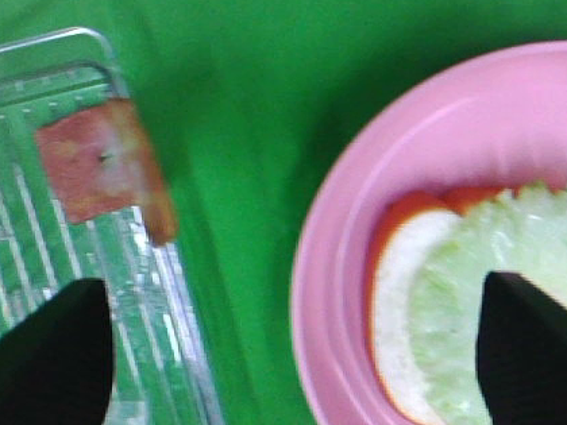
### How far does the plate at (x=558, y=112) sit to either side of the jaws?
10.7 cm right

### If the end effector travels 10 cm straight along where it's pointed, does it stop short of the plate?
yes

